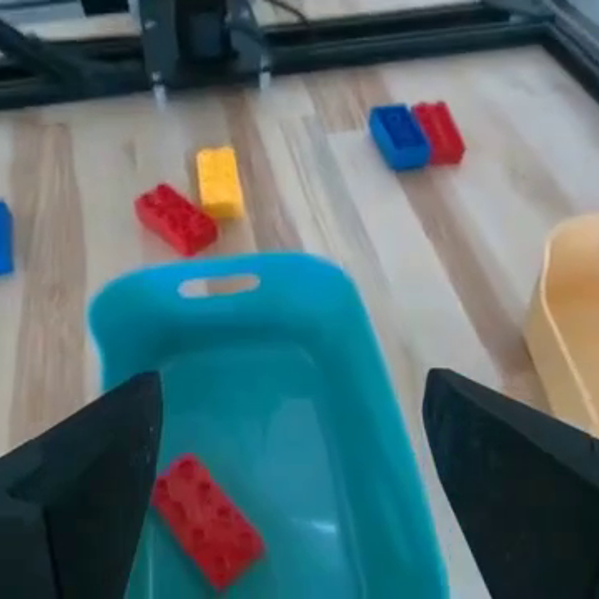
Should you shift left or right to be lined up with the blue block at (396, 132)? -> My answer: right.
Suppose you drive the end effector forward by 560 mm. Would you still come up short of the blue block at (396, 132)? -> Nope.
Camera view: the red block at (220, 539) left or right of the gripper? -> Going by the photo, left.
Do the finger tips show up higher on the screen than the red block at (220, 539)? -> Yep.
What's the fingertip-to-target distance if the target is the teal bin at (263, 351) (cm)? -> roughly 23.8 cm
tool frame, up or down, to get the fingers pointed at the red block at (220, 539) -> The gripper should go down.
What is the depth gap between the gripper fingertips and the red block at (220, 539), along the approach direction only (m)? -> 0.113 m along the approach axis.
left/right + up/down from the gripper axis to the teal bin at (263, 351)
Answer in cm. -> The gripper should go 0.2 cm to the right and 9.8 cm down.
